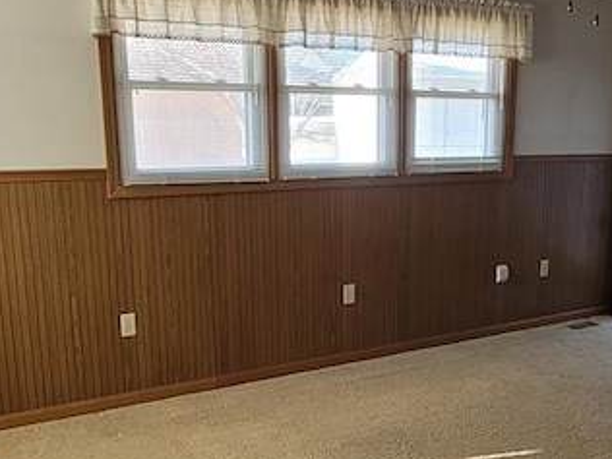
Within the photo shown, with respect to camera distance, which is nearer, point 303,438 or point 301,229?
point 303,438

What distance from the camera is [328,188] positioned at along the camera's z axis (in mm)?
4228

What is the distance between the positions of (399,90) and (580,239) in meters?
1.88

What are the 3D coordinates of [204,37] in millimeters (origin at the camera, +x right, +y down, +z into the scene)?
(-467, -894, 3728)

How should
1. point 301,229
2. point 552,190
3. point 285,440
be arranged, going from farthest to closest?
1. point 552,190
2. point 301,229
3. point 285,440

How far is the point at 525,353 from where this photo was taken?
4.50m

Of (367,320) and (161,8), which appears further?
(367,320)

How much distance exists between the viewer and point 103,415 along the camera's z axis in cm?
370

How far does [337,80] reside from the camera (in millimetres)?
4211

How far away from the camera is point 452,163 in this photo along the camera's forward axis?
4.65m

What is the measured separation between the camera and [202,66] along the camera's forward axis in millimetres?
3832

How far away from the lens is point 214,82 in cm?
387

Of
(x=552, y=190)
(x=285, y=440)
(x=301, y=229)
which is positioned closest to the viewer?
(x=285, y=440)

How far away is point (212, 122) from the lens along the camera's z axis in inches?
153

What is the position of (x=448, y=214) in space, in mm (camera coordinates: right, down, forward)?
(892, -94, 4663)

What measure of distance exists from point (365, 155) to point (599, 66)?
6.54 feet

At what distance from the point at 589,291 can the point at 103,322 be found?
11.4ft

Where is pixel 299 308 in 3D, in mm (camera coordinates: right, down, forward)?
(-32, 451, 4244)

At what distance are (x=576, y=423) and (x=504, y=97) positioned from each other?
2.24 metres

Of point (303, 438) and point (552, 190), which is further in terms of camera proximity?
point (552, 190)

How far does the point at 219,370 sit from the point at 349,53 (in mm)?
1863

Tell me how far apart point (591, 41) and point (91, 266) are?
11.7 feet

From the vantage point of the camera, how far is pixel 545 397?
3713 millimetres
